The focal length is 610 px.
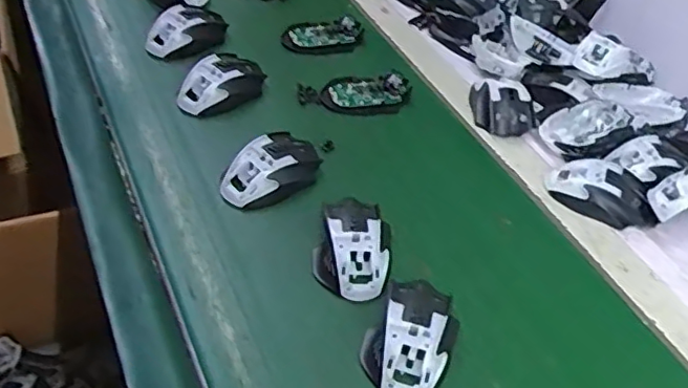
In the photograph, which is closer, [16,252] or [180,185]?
[180,185]

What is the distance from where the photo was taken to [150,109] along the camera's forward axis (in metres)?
0.73

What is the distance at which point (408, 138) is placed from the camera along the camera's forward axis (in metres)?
0.75

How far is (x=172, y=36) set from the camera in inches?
31.54

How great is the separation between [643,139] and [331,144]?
376 millimetres

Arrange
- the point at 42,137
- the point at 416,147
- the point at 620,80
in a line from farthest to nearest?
the point at 42,137
the point at 620,80
the point at 416,147

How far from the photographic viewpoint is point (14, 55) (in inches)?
37.59

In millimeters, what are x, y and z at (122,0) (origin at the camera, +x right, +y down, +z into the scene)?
(-320, -279, 876)

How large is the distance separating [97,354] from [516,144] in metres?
0.66

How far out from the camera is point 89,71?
0.79 meters

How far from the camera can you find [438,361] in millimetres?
513

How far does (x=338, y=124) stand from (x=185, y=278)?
283mm

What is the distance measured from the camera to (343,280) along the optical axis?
571mm

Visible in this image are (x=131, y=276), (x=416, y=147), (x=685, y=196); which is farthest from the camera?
(x=416, y=147)

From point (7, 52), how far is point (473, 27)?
0.71 meters

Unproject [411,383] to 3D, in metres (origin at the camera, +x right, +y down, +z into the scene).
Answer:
(0.057, 0.159, 0.508)

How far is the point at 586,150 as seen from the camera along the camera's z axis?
0.73 m

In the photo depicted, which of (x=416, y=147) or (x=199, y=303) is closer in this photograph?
(x=199, y=303)

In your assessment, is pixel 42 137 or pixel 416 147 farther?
pixel 42 137

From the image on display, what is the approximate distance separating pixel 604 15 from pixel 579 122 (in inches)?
9.24

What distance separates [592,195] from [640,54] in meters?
0.31

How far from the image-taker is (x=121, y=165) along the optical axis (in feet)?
2.21

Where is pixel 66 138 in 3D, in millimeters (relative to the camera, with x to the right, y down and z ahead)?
(-304, -60, 665)
